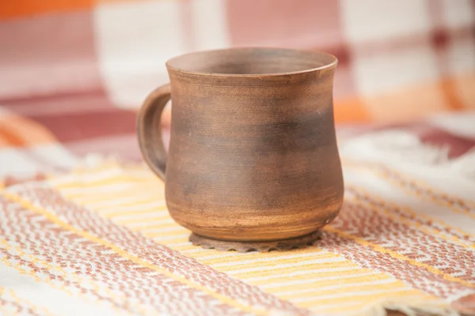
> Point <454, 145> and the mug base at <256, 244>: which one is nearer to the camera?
The mug base at <256, 244> is nearer.
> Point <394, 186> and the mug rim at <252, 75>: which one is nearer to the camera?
The mug rim at <252, 75> is nearer.
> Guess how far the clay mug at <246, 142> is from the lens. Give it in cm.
Close to 68.7 centimetres.
